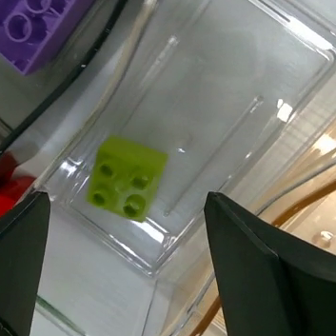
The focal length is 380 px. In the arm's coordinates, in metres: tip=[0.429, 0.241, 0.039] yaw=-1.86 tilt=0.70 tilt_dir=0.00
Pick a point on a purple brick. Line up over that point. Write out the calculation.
Purple brick: at (43, 4)
Where the gripper would land: (140, 181)
Offset right in the image ≈ -0.044 m
Offset up in the image ≈ 0.081 m
Image right, in the arm's axes = (cos(yaw), sin(yaw)) = (cos(-1.86), sin(-1.86)) = (-0.285, -0.958)
Image up, in the arm's axes = (-sin(yaw), cos(yaw)) = (0.958, -0.285)
Move = offset right × image right + offset up × image up = -0.044 × (-0.285, -0.958) + 0.081 × (0.958, -0.285) = (0.090, 0.019) m
Target = tip + move = (0.429, 0.241) + (0.090, 0.019) = (0.519, 0.260) m
Distance to move = √(0.090² + 0.019²) = 0.092 m
Lined up before moving (within 0.02 m)? 0.092 ≥ 0.02, so no
